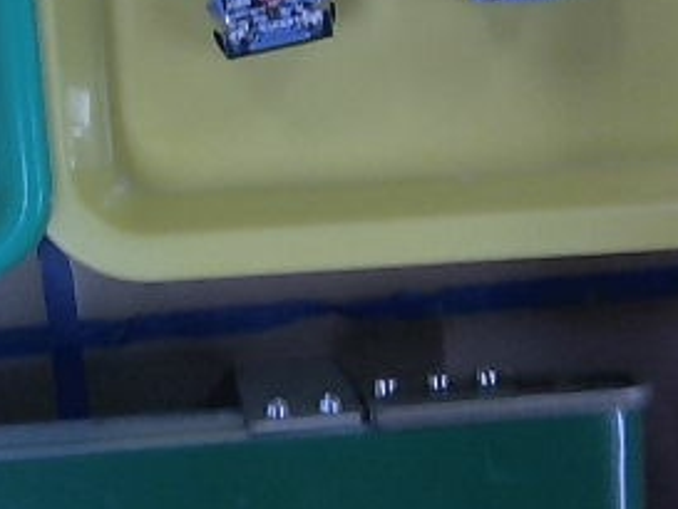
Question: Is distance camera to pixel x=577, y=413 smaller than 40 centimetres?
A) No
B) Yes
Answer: B)

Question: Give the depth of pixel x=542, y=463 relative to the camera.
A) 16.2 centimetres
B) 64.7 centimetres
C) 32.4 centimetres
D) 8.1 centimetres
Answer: C)

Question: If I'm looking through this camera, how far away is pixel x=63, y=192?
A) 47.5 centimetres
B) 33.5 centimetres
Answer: B)

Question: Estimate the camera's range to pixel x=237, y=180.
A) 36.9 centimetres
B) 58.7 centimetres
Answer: A)

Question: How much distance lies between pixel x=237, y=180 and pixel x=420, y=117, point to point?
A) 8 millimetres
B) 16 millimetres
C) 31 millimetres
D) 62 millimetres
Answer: D)

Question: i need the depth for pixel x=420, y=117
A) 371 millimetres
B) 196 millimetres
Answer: A)

